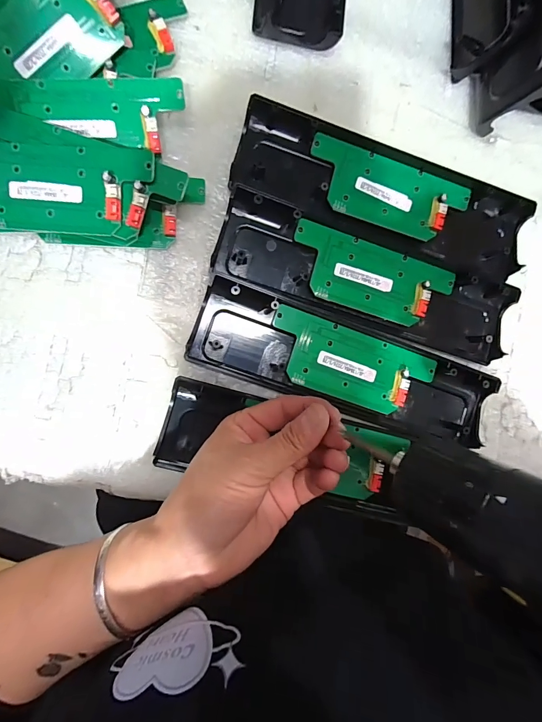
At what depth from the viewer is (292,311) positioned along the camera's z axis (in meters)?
0.27

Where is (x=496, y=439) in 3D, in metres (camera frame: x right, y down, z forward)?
(0.199, 0.069, 0.313)

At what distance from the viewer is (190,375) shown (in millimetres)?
270

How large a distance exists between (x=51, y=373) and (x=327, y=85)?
312mm

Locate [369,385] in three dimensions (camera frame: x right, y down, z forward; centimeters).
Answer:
(7.9, 1.9, 28.1)

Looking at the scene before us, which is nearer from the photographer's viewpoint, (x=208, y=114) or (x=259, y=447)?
(x=259, y=447)

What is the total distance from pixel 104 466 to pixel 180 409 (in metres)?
0.07

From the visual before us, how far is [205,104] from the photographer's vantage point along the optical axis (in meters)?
0.27

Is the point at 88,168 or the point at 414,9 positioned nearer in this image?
the point at 88,168

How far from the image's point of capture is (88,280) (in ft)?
0.84

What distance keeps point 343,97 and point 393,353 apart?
21.4 cm

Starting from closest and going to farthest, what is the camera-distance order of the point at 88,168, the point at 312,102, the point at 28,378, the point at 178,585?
the point at 178,585 < the point at 88,168 < the point at 28,378 < the point at 312,102

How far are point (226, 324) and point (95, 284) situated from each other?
10.0 centimetres

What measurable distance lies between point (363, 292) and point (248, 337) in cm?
9.9

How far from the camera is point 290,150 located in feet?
0.90

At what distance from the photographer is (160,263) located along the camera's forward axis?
263 millimetres

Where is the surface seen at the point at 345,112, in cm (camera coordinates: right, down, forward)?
(6.2, -20.5, 28.2)

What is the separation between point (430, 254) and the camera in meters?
0.29

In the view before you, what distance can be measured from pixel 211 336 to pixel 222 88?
0.19 m

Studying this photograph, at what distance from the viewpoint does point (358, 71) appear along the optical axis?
283mm

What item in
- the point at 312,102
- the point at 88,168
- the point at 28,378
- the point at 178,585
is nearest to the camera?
the point at 178,585

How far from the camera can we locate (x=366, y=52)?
28.3 cm

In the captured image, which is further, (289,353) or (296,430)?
(289,353)
